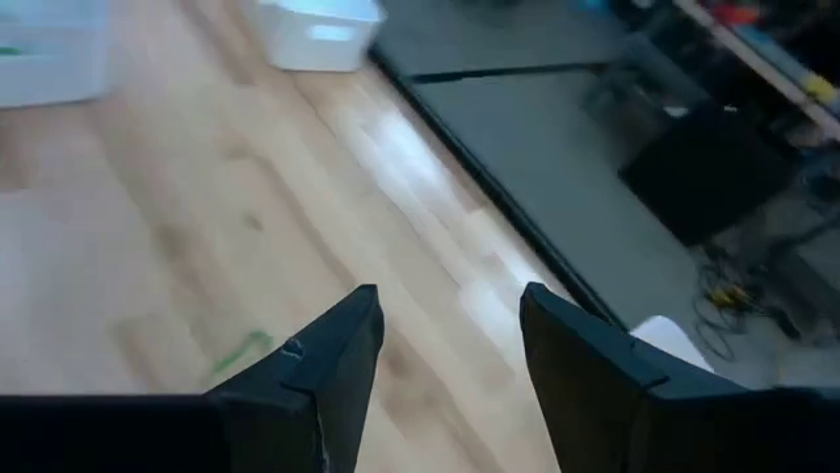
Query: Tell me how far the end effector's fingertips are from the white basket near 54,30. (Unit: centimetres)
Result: 39.6 cm
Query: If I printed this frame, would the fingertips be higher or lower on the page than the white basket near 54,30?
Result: lower
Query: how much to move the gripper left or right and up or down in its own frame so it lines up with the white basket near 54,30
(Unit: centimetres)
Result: 28.7 cm to the left, 8.7 cm up
